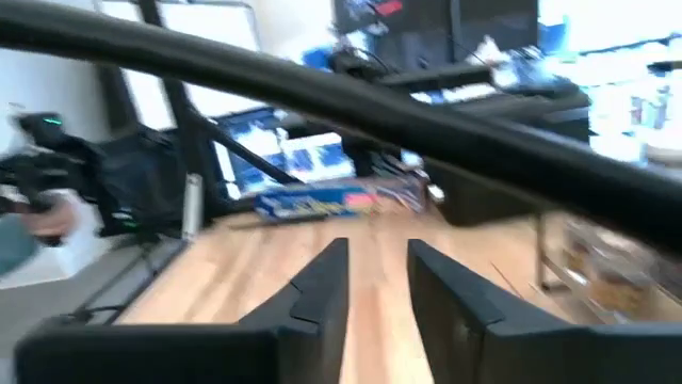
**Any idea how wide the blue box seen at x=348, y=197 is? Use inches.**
About 2.7 inches.

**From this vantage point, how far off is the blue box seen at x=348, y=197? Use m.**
About 0.648 metres.

